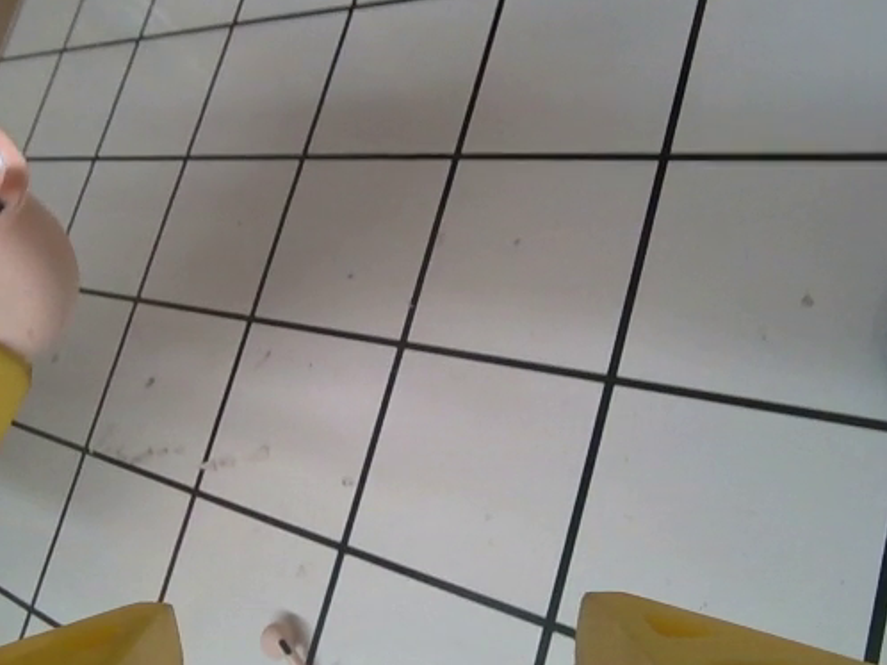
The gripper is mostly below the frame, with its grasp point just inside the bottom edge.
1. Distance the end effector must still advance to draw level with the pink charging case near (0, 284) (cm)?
7.1
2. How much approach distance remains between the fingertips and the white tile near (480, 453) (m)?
0.191
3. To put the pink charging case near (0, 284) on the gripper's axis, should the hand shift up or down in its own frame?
up
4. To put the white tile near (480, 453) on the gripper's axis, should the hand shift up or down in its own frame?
down
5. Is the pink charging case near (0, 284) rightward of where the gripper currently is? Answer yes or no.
No
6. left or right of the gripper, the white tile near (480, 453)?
right
